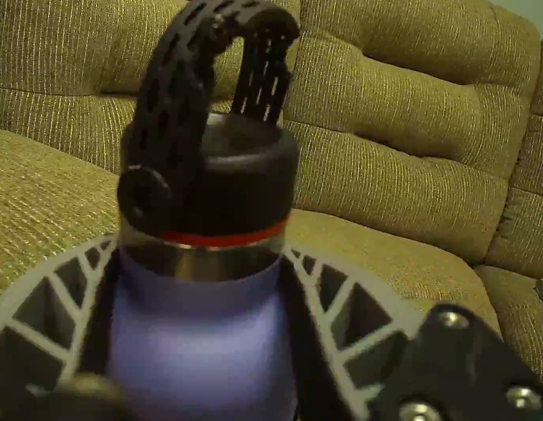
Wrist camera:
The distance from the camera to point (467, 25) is 94.4 cm.
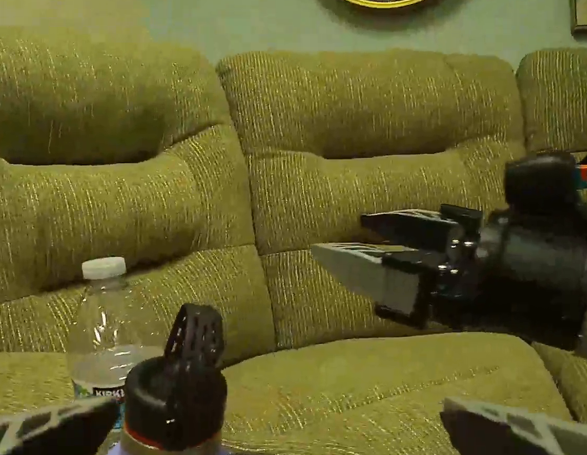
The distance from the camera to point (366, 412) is 63.9 cm.
